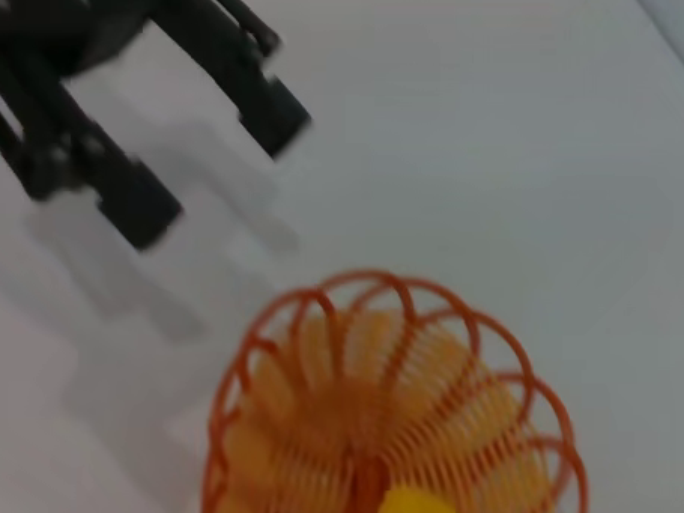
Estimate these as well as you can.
### How much more remote from the camera is point (457, 103) than point (0, 465)? A rough figure will do.
Just about 17cm.

### If I'm looking through this camera, how far away is point (128, 309)? A rough figure will do.
Around 33cm.

### What's the z-distance of point (576, 354) from the camera? A rough figure will do.
Estimated at 37cm.

### is point (593, 30) further away than 26cm from cam
Yes

### Which has the lower depth value, point (511, 136) or point (42, 35)?
Point (42, 35) sits closer.

### dist point (593, 30) to point (511, 136)? A rough figure will do.
Roughly 12cm in a straight line.

### In the actual world, point (42, 35) is how far from point (0, 465)? A rough figure will do.
I'd say 14cm.

